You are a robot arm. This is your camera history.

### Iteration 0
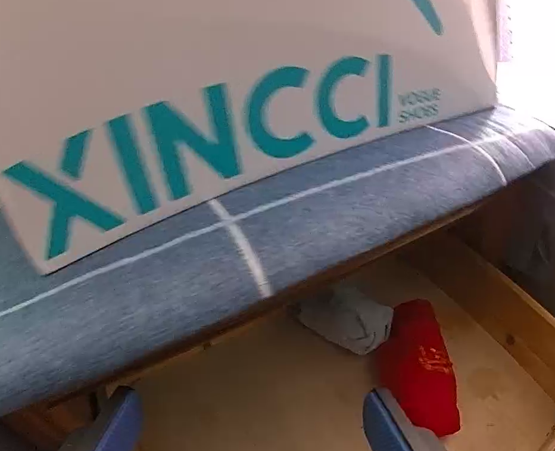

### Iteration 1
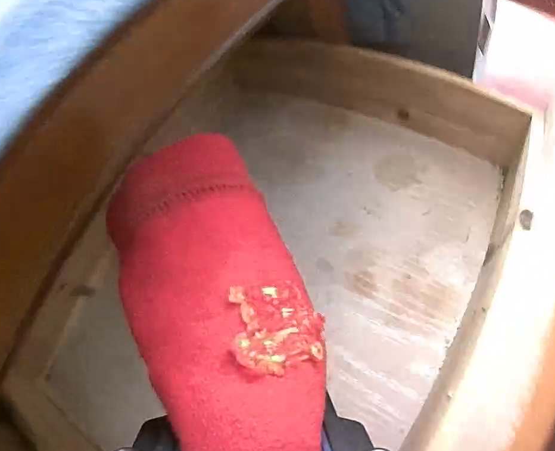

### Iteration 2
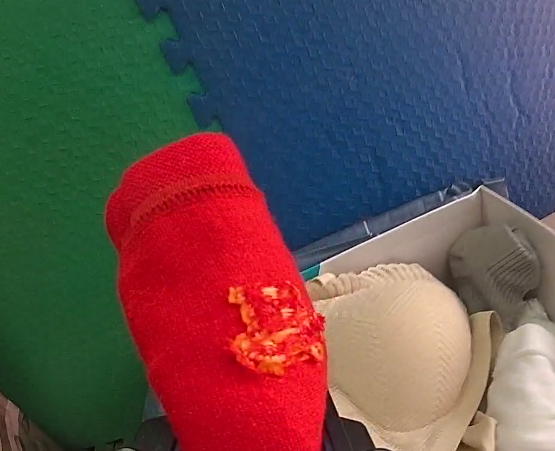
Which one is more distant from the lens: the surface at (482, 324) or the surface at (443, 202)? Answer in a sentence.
From the camera's viewpoint, the farther of the surface at (482, 324) and the surface at (443, 202) is the surface at (443, 202).
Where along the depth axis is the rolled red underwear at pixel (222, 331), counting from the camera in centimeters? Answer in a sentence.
Relative to the camera, the rolled red underwear at pixel (222, 331) sits at a depth of 7.8 cm.
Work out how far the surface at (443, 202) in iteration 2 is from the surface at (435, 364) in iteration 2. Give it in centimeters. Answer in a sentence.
The direct distance between the surface at (443, 202) in iteration 2 and the surface at (435, 364) in iteration 2 works out to 36.6 cm.
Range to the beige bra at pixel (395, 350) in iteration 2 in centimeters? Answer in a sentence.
The camera is separated from the beige bra at pixel (395, 350) in iteration 2 by 20.2 cm.
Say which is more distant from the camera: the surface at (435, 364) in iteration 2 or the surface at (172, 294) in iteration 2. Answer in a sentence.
Depth comparison of the surface at (435, 364) in iteration 2 and the surface at (172, 294) in iteration 2: the farther is the surface at (435, 364) in iteration 2.
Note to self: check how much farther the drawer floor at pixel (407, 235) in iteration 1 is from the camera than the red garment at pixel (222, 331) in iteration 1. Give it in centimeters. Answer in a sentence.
Relative to the camera, the drawer floor at pixel (407, 235) in iteration 1 is deeper than the red garment at pixel (222, 331) in iteration 1 by 16.5 cm.
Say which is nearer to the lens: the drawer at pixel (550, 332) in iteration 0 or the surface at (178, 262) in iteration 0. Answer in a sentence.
Depth-wise, of the drawer at pixel (550, 332) in iteration 0 and the surface at (178, 262) in iteration 0, the nearer is the surface at (178, 262) in iteration 0.
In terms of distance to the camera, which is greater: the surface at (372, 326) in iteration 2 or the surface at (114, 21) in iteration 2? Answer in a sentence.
Of the surface at (372, 326) in iteration 2 and the surface at (114, 21) in iteration 2, the camera is farther from the surface at (114, 21) in iteration 2.
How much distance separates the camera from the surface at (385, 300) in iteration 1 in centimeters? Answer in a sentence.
Judging by eye, the surface at (385, 300) in iteration 1 is 22.9 cm from the camera.
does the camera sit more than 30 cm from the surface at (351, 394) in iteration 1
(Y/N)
N
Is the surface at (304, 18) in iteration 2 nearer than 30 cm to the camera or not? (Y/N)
N
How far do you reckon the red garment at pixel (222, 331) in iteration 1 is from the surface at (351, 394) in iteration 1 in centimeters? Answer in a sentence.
The vector from the red garment at pixel (222, 331) in iteration 1 to the surface at (351, 394) in iteration 1 has a length of 15.7 cm.
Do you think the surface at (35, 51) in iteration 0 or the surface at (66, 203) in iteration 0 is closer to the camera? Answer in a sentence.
Looking at the surface at (35, 51) in iteration 0 and the surface at (66, 203) in iteration 0, the camera sits closer to the surface at (35, 51) in iteration 0.
